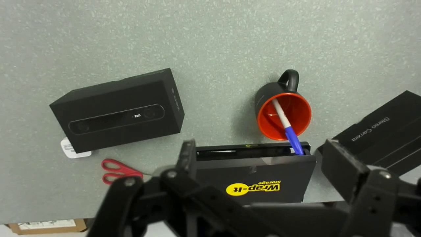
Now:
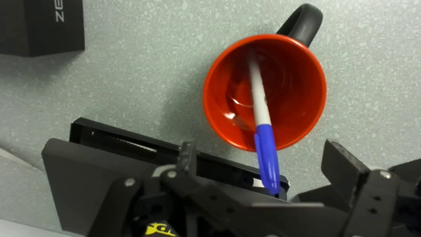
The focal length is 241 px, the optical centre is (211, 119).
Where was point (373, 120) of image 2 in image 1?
[344, 98]
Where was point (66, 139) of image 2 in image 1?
hidden
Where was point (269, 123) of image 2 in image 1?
[290, 126]
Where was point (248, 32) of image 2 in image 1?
[264, 79]
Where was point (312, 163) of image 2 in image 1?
[320, 130]
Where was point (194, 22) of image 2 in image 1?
[235, 84]
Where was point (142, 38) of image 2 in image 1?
[211, 100]
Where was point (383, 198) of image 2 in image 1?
on the gripper
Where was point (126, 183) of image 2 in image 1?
on the gripper
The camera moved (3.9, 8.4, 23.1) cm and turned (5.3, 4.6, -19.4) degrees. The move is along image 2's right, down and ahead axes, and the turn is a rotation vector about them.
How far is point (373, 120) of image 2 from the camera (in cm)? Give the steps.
In image 1: (344, 98)
Lens distortion: small
With the camera's turn undone = (344, 98) rotated by (-5.3, -4.6, 19.4) degrees = (316, 161)
Disparity in x = 316 - 373 = -57 px
Pixels from centre = 316 - 211 = 105 px
Depth = (focal length * move right - pixels from centre * move ahead) / disparity = (241 * 3.9 - 105 * 23.1) / (-57) = (939.9 - 2425.5) / (-57) = -1485.6 / (-57) = 26.1 cm
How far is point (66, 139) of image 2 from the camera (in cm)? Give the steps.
In image 1: hidden, so can't triangulate
Estimated depth ~ 29.8 cm
